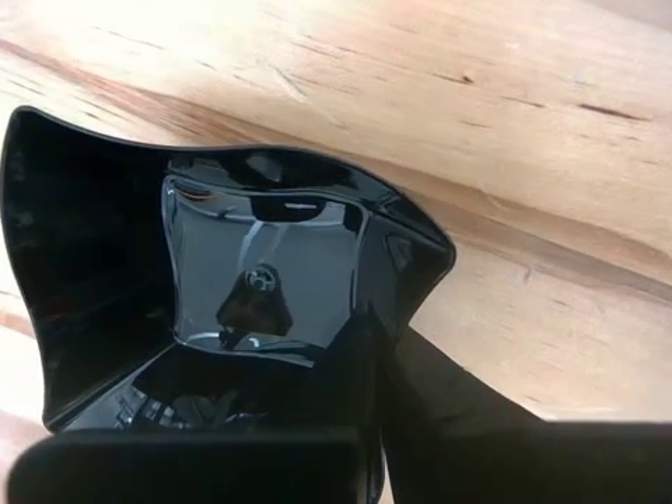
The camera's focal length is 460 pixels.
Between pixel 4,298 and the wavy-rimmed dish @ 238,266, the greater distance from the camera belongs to pixel 4,298.
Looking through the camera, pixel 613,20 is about 84 mm away.
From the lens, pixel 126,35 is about 103 mm away.
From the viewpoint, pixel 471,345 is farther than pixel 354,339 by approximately 30 mm.
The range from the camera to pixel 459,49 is 91 mm.
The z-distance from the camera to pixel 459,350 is 119 mm.
